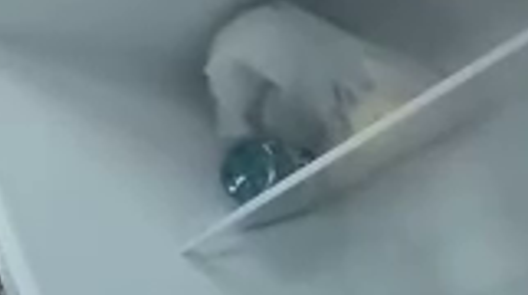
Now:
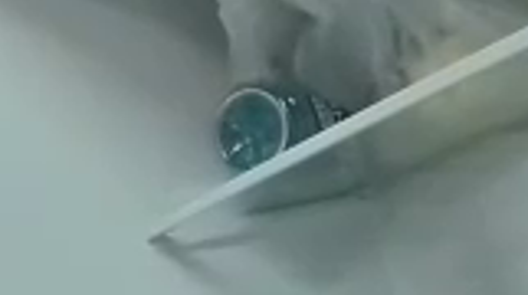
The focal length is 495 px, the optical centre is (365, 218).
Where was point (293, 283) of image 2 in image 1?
[280, 280]
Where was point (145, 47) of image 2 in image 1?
[153, 116]
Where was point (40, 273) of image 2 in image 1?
[121, 281]
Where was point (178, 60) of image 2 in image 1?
[176, 123]
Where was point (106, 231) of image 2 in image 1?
[155, 250]
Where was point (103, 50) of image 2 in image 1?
[127, 122]
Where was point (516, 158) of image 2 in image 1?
[432, 169]
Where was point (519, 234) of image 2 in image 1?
[442, 225]
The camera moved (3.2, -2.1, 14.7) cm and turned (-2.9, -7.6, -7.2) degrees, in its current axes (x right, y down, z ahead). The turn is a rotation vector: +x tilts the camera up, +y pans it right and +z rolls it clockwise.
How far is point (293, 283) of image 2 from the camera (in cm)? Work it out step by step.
Same point in image 1: (280, 280)
Lens distortion: small
Without the rotation = (280, 280) rotated by (2.9, 7.6, 7.2) degrees = (341, 247)
Parallax in x = 341 - 293 = 48 px
Pixels from centre = 341 - 365 = -24 px
Depth = (focal length * move right - pixels from centre * move ahead) / parallax = (495 * 3.2 - (-24) * 14.7) / 48 = (1584 - (-352.8)) / 48 = 1936.8 / 48 = 40.4 cm
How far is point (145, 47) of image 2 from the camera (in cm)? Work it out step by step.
Same point in image 1: (153, 116)
Lens distortion: too large to triangulate
Depth ~ 35.1 cm
